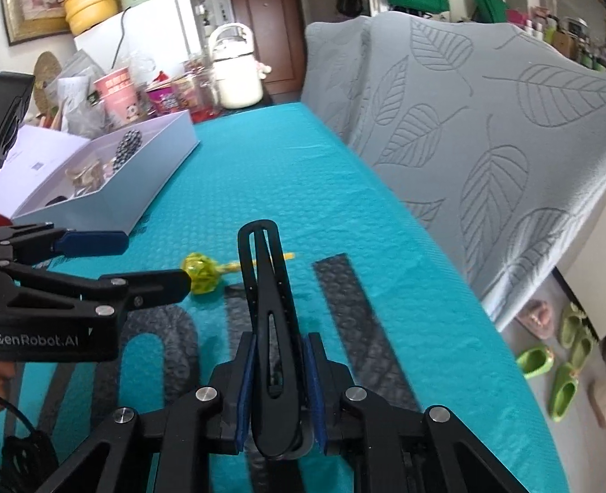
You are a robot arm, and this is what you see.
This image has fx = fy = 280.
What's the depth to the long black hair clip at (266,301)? 11.5 cm
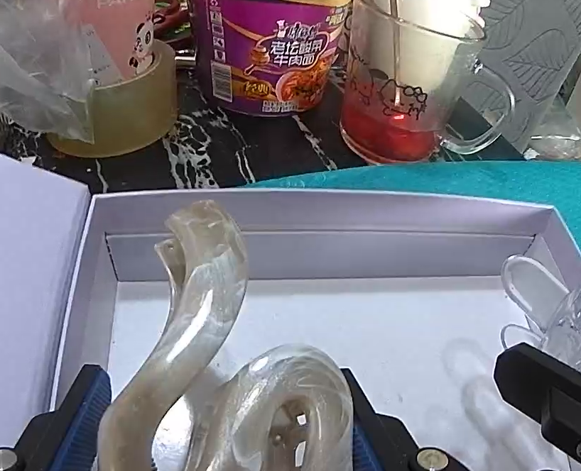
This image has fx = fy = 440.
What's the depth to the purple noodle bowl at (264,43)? 25.6 cm
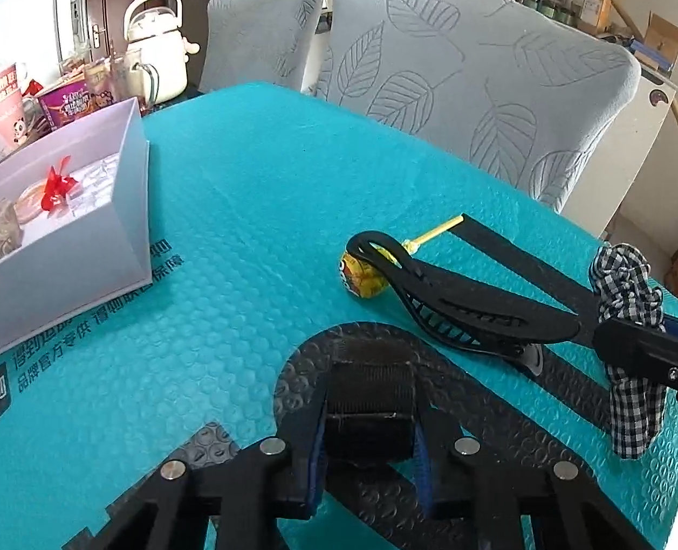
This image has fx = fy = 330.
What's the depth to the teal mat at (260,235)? 18.9 cm
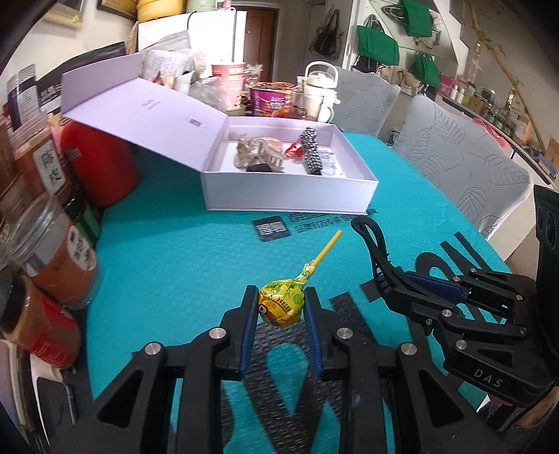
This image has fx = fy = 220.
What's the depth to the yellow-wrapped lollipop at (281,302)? 10.1 cm
